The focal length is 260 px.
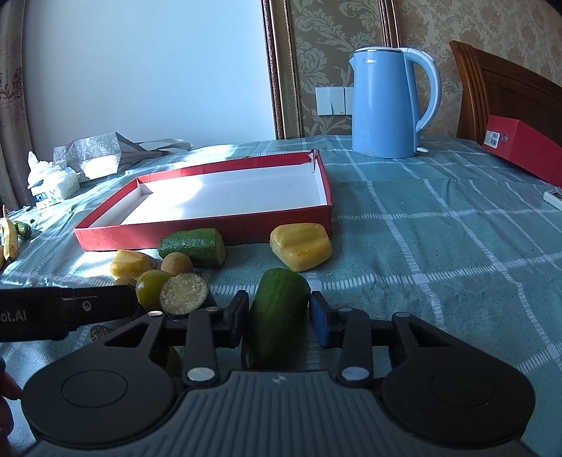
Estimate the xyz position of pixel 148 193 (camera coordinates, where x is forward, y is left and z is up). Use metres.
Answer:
(0.421, 0.231, 0.073)

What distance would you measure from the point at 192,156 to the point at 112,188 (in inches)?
8.92

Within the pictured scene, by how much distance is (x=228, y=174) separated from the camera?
406mm

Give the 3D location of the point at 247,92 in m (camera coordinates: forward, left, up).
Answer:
(0.738, 0.099, 0.445)

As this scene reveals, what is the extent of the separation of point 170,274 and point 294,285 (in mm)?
100

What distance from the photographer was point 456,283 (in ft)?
0.57

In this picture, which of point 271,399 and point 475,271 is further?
point 475,271

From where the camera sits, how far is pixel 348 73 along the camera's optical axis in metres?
0.66

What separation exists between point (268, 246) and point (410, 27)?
895mm

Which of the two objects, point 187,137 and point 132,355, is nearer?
point 132,355

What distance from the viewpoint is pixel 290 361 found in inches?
4.47

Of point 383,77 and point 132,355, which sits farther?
point 383,77

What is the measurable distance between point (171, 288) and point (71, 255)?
0.778ft

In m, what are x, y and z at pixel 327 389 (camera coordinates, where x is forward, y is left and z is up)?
(0.051, -0.011, -0.035)

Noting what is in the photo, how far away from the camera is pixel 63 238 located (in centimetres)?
30.9

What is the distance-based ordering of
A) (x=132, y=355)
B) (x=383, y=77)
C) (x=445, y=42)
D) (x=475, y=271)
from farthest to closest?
(x=445, y=42)
(x=383, y=77)
(x=475, y=271)
(x=132, y=355)

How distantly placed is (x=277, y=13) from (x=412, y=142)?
0.54 m

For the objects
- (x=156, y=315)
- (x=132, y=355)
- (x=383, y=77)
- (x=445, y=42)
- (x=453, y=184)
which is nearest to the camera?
(x=132, y=355)

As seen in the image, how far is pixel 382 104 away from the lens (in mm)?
439

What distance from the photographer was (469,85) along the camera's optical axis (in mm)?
576

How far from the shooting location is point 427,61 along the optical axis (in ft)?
1.15

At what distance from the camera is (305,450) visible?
0.04 m

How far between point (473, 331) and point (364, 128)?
452 mm
